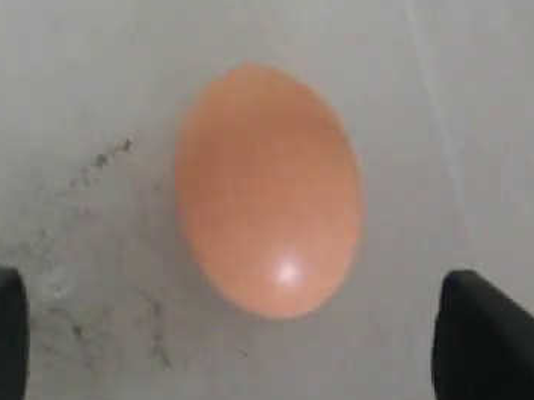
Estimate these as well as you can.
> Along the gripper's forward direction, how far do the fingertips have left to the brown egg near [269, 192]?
3.9 cm
